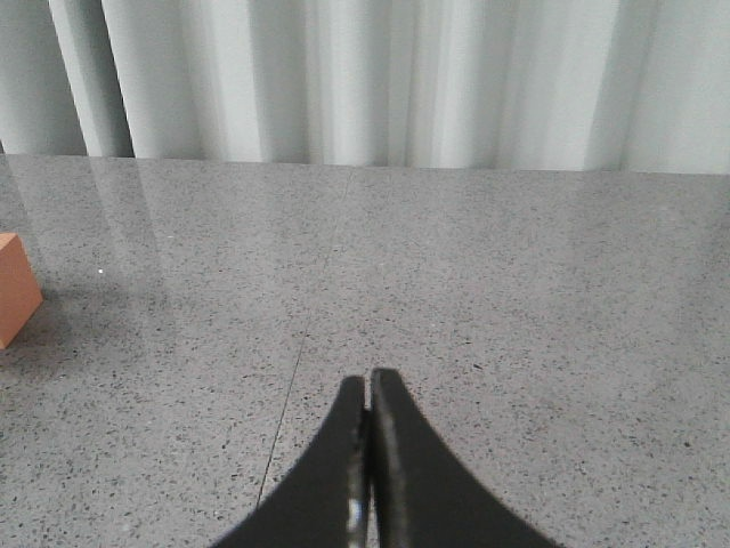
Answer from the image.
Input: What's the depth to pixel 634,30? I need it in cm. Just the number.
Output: 60.8
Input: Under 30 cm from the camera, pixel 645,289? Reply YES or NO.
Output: NO
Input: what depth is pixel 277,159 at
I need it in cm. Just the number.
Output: 70.7
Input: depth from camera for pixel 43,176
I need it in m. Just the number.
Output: 0.670
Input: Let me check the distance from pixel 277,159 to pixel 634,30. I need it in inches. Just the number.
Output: 16.8
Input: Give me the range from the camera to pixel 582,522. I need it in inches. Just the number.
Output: 11.2
